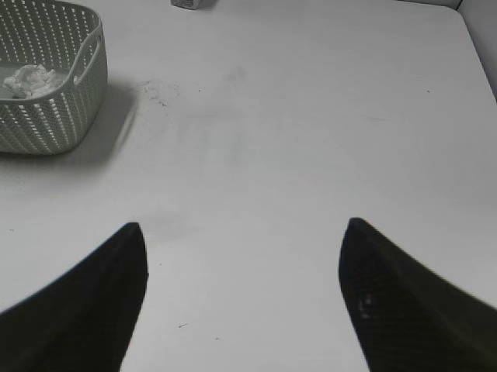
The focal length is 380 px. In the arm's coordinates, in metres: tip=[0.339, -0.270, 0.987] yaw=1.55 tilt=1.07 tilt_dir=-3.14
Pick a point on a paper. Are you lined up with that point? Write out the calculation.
Paper: pixel (27, 80)
Spot straight below the gripper: (254, 370)
Offset right in the picture ≈ -0.237 m
Offset up in the picture ≈ 0.279 m
Picture right, in the arm's axes = (cos(yaw), sin(yaw)) = (cos(1.55), sin(1.55)) = (0.021, 1.000)
Picture up, in the arm's axes = (-sin(yaw), cos(yaw)) = (-1.000, 0.021)
Move = offset right × picture right + offset up × picture up = -0.237 × (0.021, 1.000) + 0.279 × (-1.000, 0.021) = (-0.284, -0.231) m
New position = tip + move = (0.339, -0.270) + (-0.284, -0.231) = (0.055, -0.501) m
Distance to move = √((-0.284)² + (-0.231)²) = 0.366 m
Lined up (within 0.02 m)? 0.366 ≥ 0.02, so no
